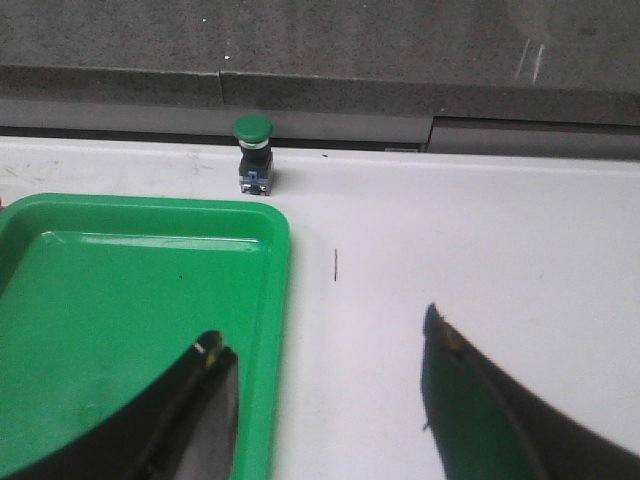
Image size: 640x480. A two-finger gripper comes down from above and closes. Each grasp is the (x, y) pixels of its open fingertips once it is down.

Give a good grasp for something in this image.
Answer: [[224, 152], [284, 149]]

